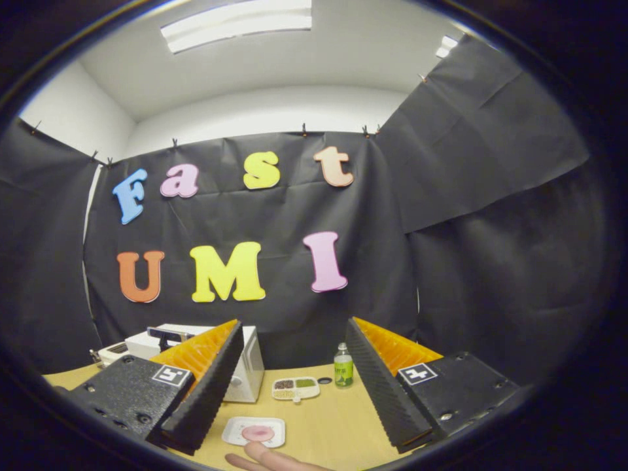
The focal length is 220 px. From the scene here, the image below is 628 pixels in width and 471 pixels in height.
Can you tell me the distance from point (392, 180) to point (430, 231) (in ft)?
1.270

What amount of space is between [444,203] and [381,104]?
1.835 metres

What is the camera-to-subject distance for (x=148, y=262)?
0.796 m

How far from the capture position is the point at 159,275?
2.633ft

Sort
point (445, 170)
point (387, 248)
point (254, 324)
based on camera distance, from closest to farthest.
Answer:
point (445, 170) → point (254, 324) → point (387, 248)

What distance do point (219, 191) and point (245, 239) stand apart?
316mm

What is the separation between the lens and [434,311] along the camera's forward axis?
76.0 centimetres

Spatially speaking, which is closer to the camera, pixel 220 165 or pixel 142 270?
pixel 142 270

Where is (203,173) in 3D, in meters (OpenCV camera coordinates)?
(-0.583, -0.384, 0.963)

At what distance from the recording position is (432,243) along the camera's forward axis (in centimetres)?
81.0

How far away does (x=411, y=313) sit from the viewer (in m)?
0.883

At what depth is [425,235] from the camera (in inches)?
33.40

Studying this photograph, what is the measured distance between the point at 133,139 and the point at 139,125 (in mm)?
236

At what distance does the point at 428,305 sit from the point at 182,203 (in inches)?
51.85

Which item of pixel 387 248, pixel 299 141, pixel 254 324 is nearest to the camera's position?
pixel 254 324

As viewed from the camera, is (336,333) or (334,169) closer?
(336,333)

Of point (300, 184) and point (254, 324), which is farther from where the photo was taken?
point (300, 184)

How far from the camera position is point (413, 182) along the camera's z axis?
2.943 ft

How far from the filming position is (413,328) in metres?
0.859

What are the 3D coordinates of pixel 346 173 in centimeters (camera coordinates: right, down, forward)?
(17.9, -37.0, 106.1)

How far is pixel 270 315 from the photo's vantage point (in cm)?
84.2

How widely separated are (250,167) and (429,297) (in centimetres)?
113.5

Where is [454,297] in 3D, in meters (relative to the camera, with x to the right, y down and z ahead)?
(0.580, 0.272, 0.667)
